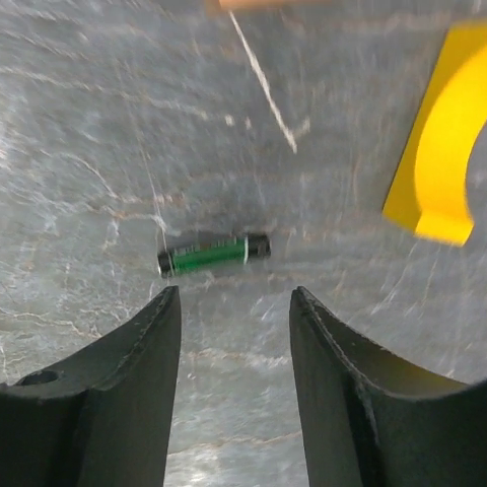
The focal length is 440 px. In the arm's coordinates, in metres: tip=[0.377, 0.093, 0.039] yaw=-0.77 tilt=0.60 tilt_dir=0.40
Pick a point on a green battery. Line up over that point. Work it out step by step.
Green battery: pixel (212, 253)
Where the gripper would land: (220, 267)
Gap right in the image ≈ -0.003 m
Gap up in the image ≈ 0.007 m
Image right, in the arm's axes = (cos(yaw), sin(yaw)) = (cos(-0.77), sin(-0.77)) = (0.718, -0.696)
Image up, in the arm's axes = (-sin(yaw), cos(yaw)) = (0.696, 0.718)
Move = gap right × image right + gap up × image up = -0.003 × (0.718, -0.696) + 0.007 × (0.696, 0.718) = (0.003, 0.007) m
Target = tip + move = (0.377, 0.093) + (0.003, 0.007) = (0.380, 0.100) m
Distance to move = √(0.003² + 0.007²) = 0.008 m
Lined up before moving (within 0.02 m)? 0.008 < 0.02, so yes
